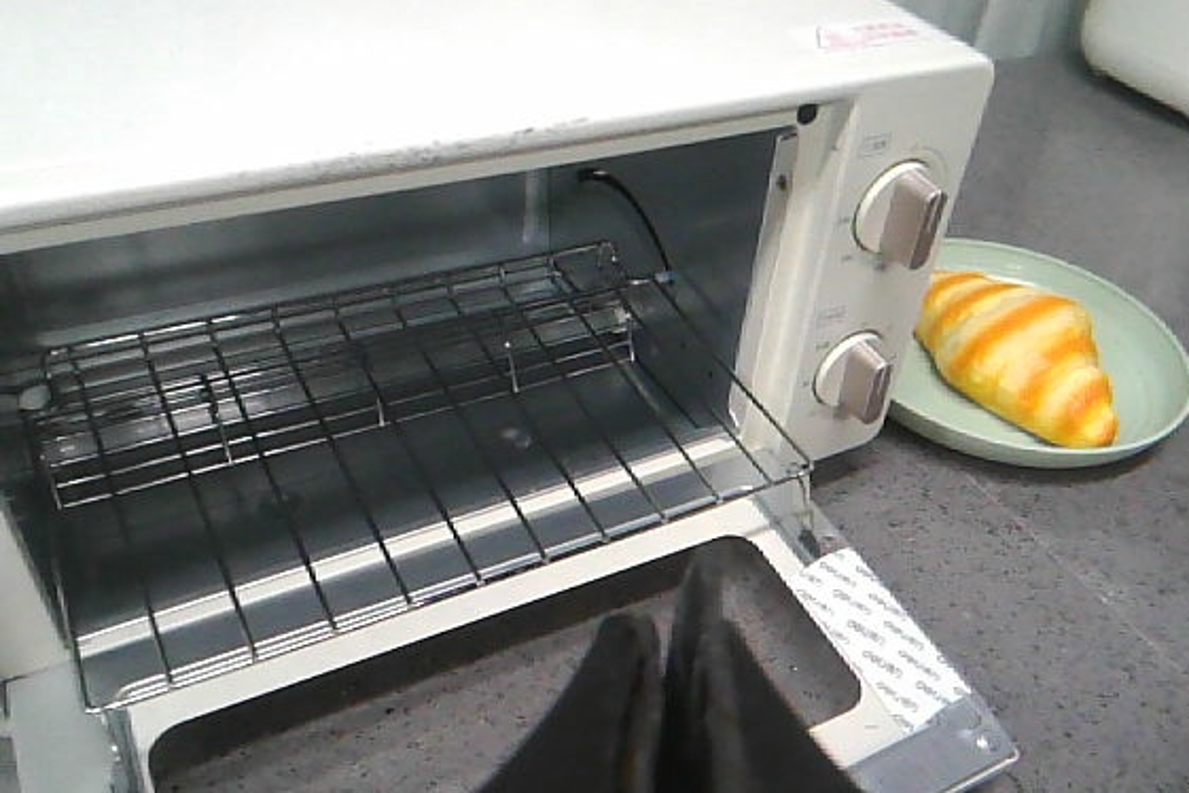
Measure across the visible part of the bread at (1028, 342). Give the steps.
Real span: about 6.9 cm
Edges: (1003, 417), (1045, 292)
Span in the image = sqrt((1045 - 1003)^2 + (417 - 292)^2) = 132 px
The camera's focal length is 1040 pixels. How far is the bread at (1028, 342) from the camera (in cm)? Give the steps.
Distance from the camera = focal length * real span / span in the image = 1040 * 6.9 / 132 = 54.4 cm
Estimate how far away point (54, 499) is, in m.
0.377
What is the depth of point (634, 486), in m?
0.419
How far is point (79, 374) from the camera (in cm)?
43.7
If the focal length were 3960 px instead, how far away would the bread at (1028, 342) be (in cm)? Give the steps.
Distance from the camera = focal length * real span / span in the image = 3960 * 6.9 / 132 = 207.0 cm
